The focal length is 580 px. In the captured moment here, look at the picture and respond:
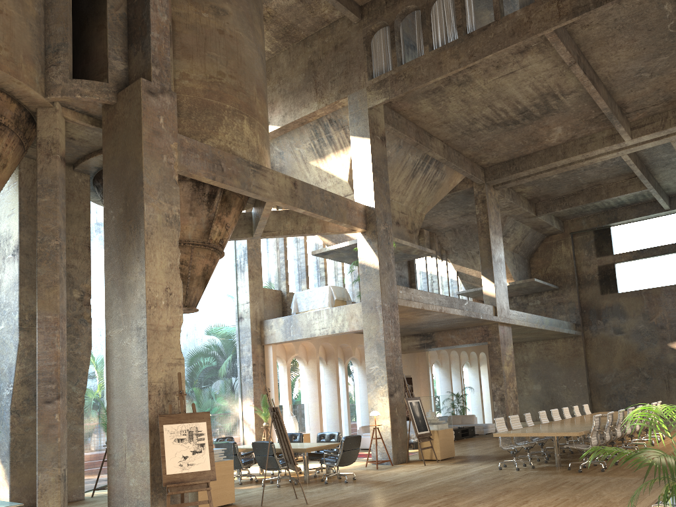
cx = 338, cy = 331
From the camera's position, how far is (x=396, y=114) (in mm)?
15980

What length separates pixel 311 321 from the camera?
52.0 feet

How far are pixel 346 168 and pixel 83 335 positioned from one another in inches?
349

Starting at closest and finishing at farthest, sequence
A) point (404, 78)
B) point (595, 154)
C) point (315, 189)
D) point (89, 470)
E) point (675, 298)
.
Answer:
point (315, 189) → point (404, 78) → point (595, 154) → point (675, 298) → point (89, 470)

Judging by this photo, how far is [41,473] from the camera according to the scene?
8304mm

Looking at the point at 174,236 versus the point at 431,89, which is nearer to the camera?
the point at 174,236

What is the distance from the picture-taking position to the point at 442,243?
87.4ft

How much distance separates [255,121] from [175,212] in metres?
4.10

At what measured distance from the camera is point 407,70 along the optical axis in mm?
13862

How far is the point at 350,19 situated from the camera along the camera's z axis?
14.8 metres

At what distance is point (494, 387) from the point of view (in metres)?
19.7

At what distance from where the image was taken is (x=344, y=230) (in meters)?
14.3

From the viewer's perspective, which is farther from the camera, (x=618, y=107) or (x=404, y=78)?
(x=618, y=107)

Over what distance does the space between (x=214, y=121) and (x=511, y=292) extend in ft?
65.4

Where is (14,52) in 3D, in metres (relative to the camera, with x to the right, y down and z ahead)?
(-4.56, -3.93, 8.17)

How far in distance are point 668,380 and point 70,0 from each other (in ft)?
82.9

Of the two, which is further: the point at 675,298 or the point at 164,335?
the point at 675,298

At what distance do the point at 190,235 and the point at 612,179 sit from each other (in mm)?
17779

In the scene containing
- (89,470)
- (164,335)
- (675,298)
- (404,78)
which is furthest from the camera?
(89,470)

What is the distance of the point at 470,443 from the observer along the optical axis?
1785 centimetres

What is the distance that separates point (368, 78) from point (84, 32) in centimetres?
665

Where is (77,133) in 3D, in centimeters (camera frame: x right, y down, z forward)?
(-452, -344, 1006)

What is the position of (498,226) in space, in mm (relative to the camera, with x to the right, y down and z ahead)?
(5779, -3781, 20855)
